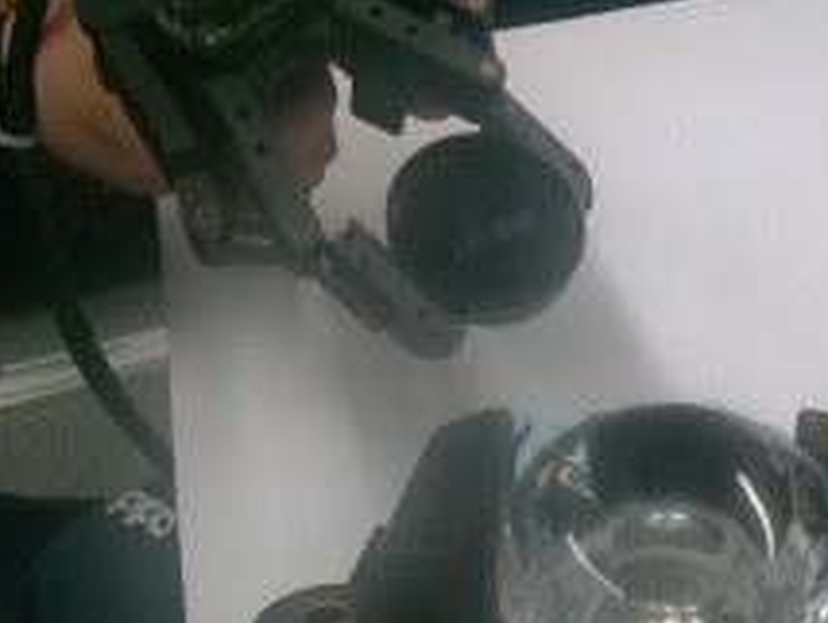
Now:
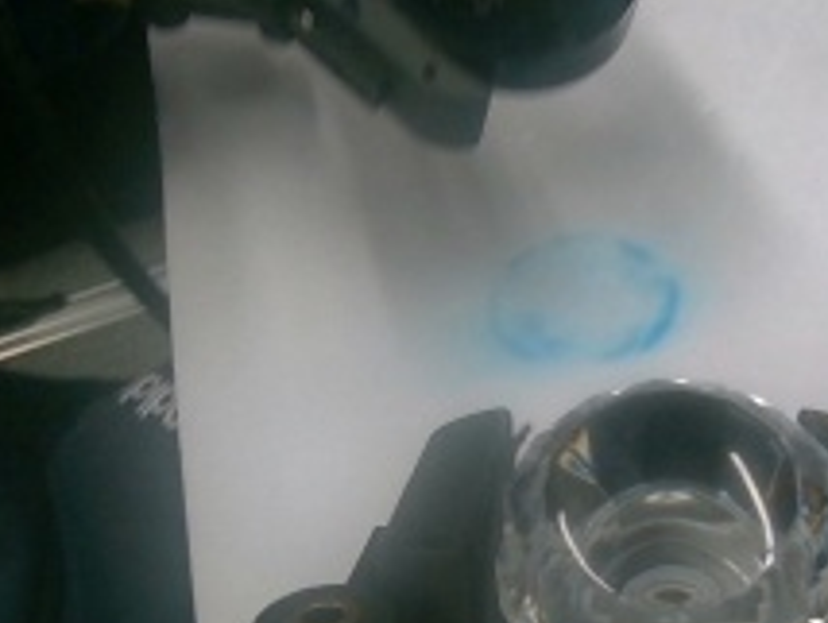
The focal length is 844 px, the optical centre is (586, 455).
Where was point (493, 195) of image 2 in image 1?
[449, 372]
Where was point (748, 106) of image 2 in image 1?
[661, 313]
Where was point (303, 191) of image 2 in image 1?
[287, 354]
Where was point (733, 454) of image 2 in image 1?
moved
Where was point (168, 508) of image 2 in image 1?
[140, 622]
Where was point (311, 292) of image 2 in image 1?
[291, 446]
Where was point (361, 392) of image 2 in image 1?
[331, 539]
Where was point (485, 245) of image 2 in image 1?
[441, 416]
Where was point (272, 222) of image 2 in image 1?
[258, 380]
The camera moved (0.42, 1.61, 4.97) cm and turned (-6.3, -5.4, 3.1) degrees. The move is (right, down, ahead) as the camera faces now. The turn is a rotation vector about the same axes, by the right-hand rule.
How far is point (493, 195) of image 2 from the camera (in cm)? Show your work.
Match in image 1: (449, 372)
Lens distortion: small
Without the rotation = (449, 372) rotated by (6.3, 5.4, -3.1) degrees = (521, 284)
Parallax in y = 284 − 195 = 89 px
Pixels from centre = 284 − 455 = -171 px
Depth = (focal length × move down − pixels from centre × move ahead) ÷ parallax = (844 × 1.61 − (-171) × 4.97) ÷ 89 = (1358.84 − (-849.87)) ÷ 89 = 2208.71 ÷ 89 = 24.8 cm
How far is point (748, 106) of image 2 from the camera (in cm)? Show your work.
Match in image 1: (661, 313)
Lens distortion: small
Without the rotation = (661, 313) rotated by (6.3, 5.4, -3.1) degrees = (734, 207)
Parallax in y = 207 − 106 = 101 px
Pixels from centre = 207 − 455 = -248 px
Depth = (focal length × move down − pixels from centre × move ahead) ÷ parallax = (844 × 1.61 − (-248) × 4.97) ÷ 101 = (1358.84 − (-1232.56)) ÷ 101 = 2591.4 ÷ 101 = 25.7 cm
